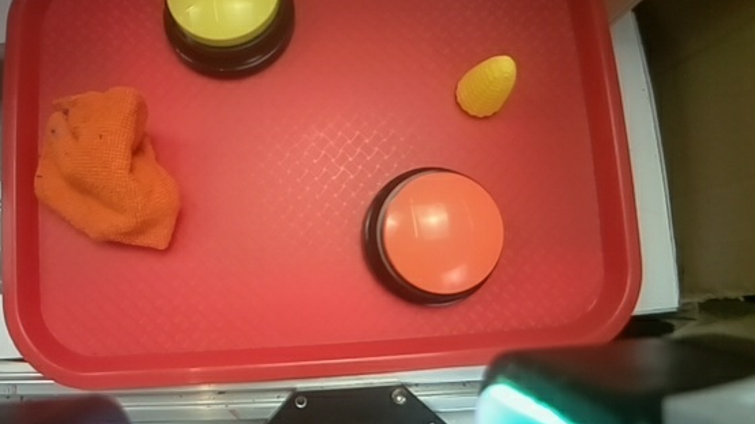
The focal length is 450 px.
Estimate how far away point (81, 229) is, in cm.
29.0
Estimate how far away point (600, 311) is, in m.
0.30
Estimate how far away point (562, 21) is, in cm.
31.3
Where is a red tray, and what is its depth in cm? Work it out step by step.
Position in the image: (308, 337)
Endpoints: (4, 168), (623, 132)
Size in pixels = √((623 - 4)² + (168 - 132)²) = 620 px
Actual size ≈ 42.0 cm
Distance from the camera = focal length · actual size / size in pixels = 450 · 42.0 / 620 = 30.5 cm
